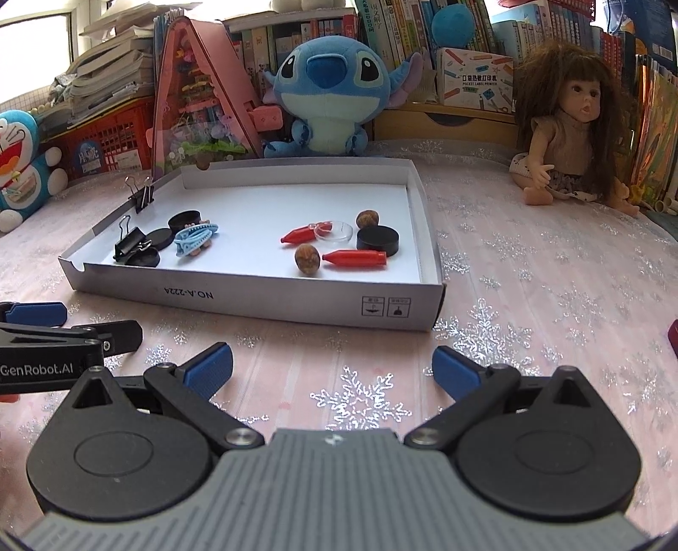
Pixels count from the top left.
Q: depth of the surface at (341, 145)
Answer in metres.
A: about 0.362 m
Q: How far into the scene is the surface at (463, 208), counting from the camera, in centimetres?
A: about 30.6 cm
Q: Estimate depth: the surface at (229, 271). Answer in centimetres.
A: about 22.9 cm
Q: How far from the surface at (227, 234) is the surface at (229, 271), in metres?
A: about 0.058 m
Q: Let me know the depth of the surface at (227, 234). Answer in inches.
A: about 10.7 in
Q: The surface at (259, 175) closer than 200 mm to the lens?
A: no
